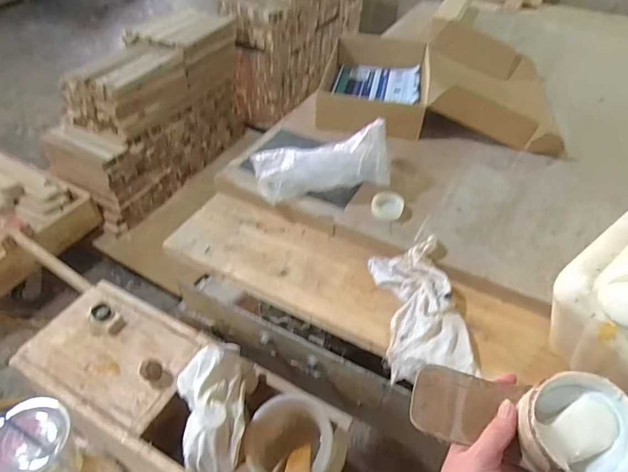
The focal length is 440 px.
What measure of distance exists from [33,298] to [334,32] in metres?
1.907

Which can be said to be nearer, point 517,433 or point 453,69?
point 517,433

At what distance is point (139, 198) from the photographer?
1.740 metres

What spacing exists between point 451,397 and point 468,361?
12.9 centimetres

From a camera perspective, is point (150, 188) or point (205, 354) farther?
point (150, 188)

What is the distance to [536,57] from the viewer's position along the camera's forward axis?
1069mm

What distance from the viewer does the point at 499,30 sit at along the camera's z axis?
1196 millimetres

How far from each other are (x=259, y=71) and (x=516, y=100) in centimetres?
149.9

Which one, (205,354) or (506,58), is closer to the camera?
(205,354)

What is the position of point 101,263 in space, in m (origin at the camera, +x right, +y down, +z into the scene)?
(-0.895, 0.115, 1.831)

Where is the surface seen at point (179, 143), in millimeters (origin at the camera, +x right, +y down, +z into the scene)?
(-587, -399, 1893)

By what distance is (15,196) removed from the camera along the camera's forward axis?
161.5cm

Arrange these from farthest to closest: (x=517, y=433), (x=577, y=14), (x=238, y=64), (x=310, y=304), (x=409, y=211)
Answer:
(x=238, y=64) > (x=577, y=14) > (x=409, y=211) > (x=310, y=304) > (x=517, y=433)

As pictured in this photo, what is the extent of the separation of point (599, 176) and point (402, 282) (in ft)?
1.346

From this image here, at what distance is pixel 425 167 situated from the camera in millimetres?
745

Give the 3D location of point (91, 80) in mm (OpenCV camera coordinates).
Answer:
(-799, -557, 1566)

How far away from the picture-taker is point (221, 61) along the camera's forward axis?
1961 mm

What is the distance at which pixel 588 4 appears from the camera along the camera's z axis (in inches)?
70.31

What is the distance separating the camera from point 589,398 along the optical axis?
349 millimetres

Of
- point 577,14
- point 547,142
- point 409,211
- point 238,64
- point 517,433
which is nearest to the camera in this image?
point 517,433

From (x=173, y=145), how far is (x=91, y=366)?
1341 mm

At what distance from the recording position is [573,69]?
101.1 cm

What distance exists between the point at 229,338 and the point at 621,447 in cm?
56.1
